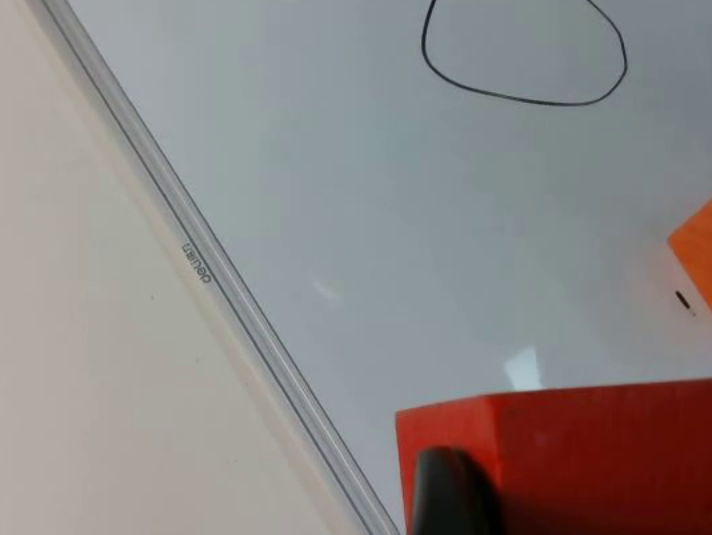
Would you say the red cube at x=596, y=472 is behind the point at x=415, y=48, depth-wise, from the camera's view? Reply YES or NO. NO.
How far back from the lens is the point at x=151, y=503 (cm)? About 34 cm.
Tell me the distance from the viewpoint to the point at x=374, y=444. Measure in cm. About 35 cm.
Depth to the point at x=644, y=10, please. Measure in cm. About 45 cm.
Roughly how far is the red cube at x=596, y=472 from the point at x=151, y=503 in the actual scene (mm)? About 265 mm.
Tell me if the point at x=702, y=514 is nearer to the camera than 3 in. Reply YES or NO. NO.
